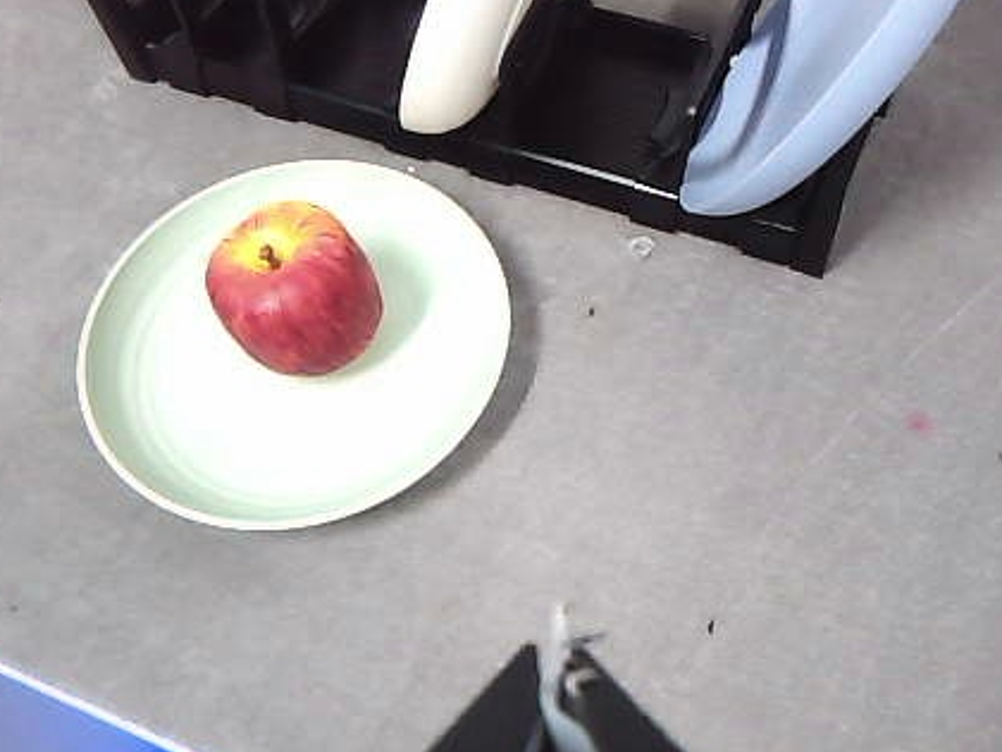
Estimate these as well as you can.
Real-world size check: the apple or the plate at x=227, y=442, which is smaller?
The apple.

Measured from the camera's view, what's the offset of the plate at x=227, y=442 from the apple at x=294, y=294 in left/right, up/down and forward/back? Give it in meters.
0.040 metres to the left, then 0.061 metres down, then 0.040 metres forward.

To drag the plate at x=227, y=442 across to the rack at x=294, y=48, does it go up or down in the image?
Up.

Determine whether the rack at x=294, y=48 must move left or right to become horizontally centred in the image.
Right.

